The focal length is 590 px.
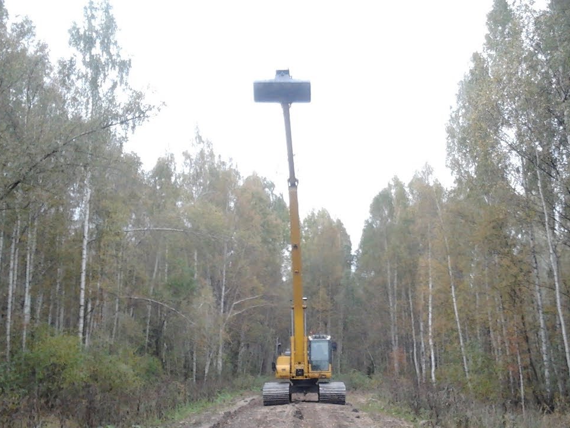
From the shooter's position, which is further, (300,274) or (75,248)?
(75,248)

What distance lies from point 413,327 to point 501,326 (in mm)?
14175

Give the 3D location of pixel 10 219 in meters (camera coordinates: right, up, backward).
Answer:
(-8.86, -0.18, -19.14)

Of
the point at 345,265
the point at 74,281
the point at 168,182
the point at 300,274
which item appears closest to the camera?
the point at 300,274

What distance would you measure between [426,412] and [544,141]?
931 cm

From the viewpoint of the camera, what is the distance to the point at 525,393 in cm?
2270

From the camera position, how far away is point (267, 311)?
146 ft

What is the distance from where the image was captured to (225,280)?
3518cm

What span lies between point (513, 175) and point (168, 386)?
15.2 meters

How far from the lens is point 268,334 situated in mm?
45540

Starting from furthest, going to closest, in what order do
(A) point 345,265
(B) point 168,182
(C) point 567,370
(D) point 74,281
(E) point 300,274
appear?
(A) point 345,265 > (B) point 168,182 > (D) point 74,281 > (C) point 567,370 > (E) point 300,274

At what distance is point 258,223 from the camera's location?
35545 mm

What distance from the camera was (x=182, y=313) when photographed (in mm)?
29482

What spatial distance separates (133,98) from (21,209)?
200 inches

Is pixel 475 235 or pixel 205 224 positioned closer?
pixel 475 235

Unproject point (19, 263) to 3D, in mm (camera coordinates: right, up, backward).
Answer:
(-11426, -2135, -25435)

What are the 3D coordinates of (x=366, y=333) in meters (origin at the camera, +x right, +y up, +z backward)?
(7.26, -10.58, -51.85)

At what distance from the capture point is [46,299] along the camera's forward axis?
2765 centimetres

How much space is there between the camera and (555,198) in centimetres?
1997

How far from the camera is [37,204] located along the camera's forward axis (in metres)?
17.2

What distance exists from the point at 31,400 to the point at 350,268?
43.3m

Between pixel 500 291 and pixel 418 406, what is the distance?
308 inches
